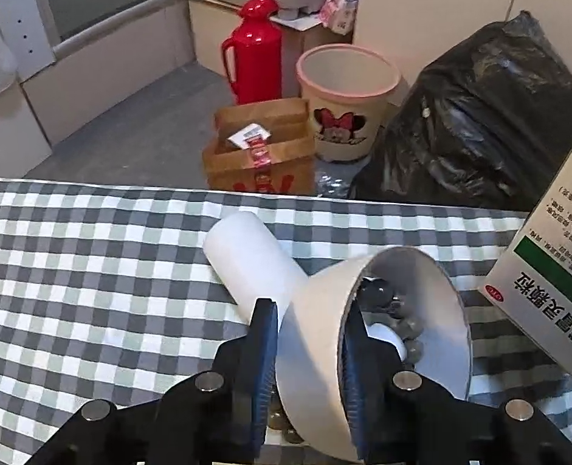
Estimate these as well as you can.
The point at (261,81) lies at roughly 839 mm from the camera.
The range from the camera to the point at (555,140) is 521 mm.
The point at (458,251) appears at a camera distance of 196 mm.
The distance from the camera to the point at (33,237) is 187 mm.
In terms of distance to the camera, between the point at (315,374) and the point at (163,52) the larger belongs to the point at (163,52).
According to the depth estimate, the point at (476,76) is 568 mm from the camera.
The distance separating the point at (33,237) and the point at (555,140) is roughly 725 mm.
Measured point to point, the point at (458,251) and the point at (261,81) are 758 mm apart.
